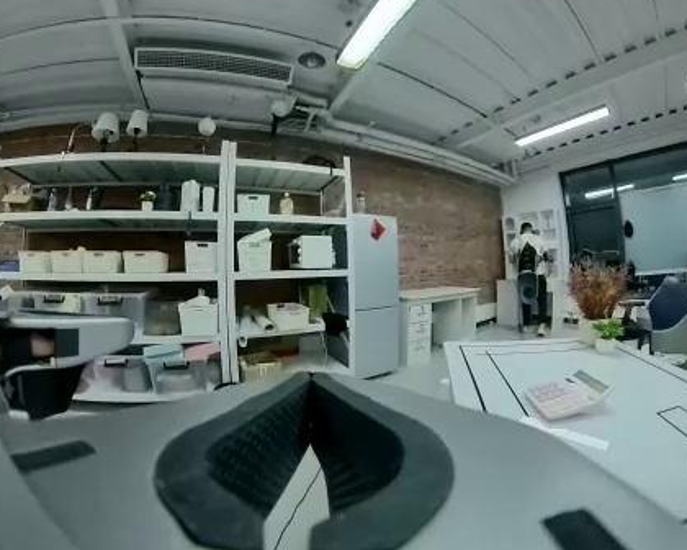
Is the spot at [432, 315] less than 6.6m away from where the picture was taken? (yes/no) yes
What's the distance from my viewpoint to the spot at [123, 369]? roughly 122.3cm
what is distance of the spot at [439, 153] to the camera roughly 290.4cm
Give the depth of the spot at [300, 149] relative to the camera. roughly 242.9cm
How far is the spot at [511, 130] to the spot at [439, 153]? roughly 119.6cm
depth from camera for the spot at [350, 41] roughly 115.7cm
